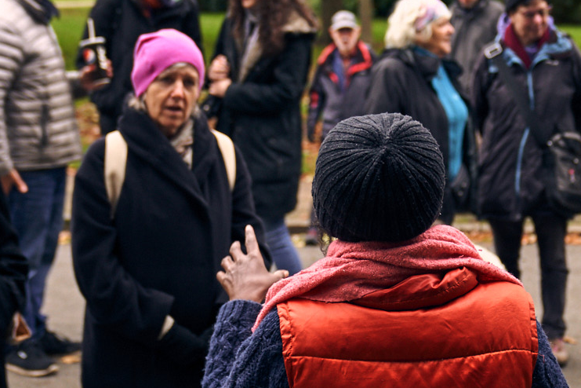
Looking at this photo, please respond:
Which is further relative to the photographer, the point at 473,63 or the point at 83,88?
the point at 473,63

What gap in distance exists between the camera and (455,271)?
2183 mm

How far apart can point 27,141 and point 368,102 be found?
75.0 inches

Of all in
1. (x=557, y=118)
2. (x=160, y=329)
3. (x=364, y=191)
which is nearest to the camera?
(x=364, y=191)

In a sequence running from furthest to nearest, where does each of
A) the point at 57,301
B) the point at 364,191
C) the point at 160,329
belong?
the point at 57,301
the point at 160,329
the point at 364,191

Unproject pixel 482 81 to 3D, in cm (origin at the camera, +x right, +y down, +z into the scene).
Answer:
(109, -64, 676)

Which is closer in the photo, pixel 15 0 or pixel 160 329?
pixel 160 329

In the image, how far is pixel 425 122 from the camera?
20.8 feet

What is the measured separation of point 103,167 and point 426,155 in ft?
6.23

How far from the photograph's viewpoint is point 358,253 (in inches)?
86.6

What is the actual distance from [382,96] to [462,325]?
416 centimetres

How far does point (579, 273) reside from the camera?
28.7ft

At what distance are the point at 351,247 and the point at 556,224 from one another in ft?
15.2

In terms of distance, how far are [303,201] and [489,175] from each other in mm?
5204

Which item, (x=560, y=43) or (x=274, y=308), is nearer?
(x=274, y=308)

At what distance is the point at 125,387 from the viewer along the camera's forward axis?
3.86 metres

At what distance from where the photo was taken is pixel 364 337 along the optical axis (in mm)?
2159

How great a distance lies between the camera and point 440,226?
2.32m

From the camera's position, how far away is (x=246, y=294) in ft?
8.50

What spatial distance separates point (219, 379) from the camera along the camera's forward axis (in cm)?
240

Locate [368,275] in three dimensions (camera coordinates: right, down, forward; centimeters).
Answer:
(14, 15, 217)

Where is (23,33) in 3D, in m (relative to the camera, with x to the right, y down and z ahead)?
(-1.43, -0.86, 6.60)

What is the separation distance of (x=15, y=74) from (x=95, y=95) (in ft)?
1.52
